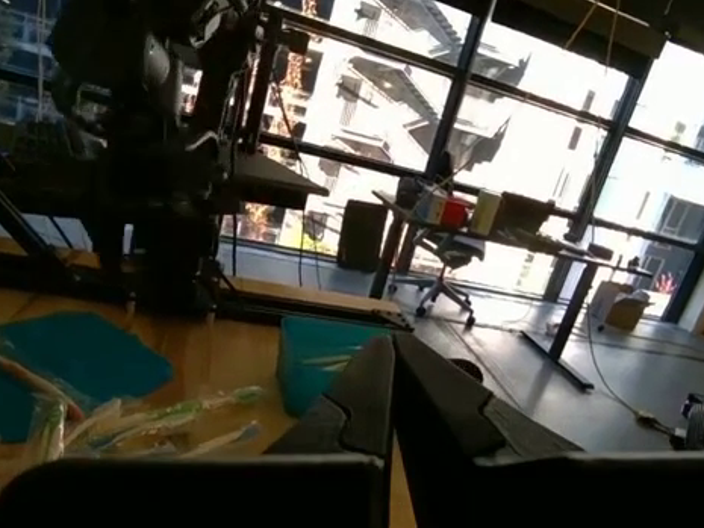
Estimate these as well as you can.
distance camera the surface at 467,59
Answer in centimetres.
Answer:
About 354.6 cm.
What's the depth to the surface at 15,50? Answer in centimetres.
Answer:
About 308.2 cm.
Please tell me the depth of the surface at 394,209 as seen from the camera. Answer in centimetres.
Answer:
About 258.3 cm.
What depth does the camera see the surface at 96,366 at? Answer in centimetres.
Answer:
About 51.9 cm.
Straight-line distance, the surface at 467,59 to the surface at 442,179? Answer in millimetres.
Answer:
About 878 mm.
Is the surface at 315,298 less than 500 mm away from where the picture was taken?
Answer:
No.
